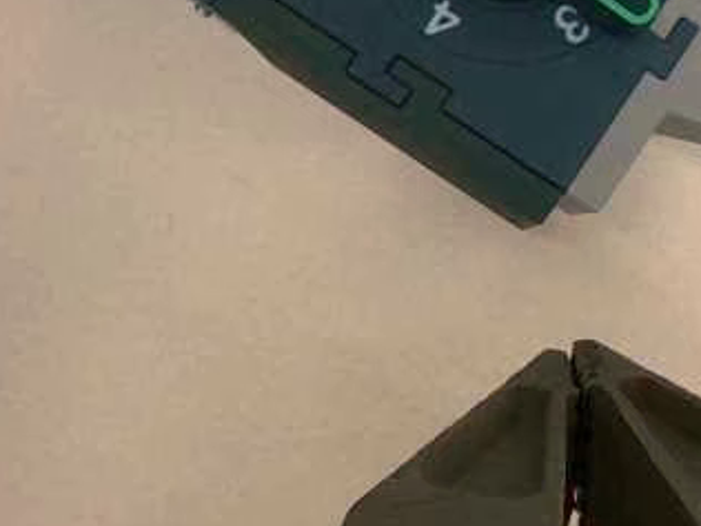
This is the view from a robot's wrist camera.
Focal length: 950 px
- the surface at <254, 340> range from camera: 33 cm.
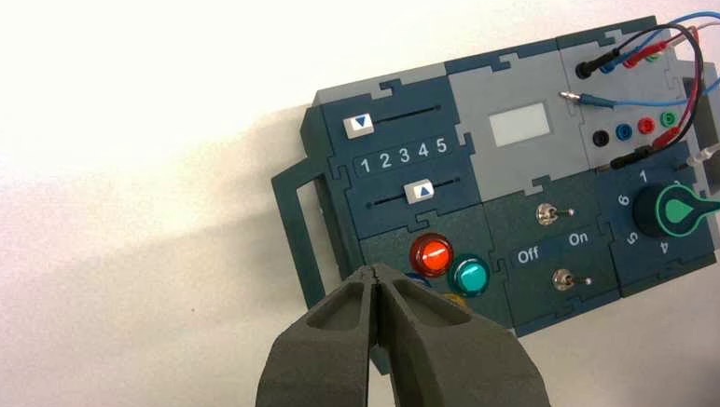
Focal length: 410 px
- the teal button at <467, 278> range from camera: 29 cm.
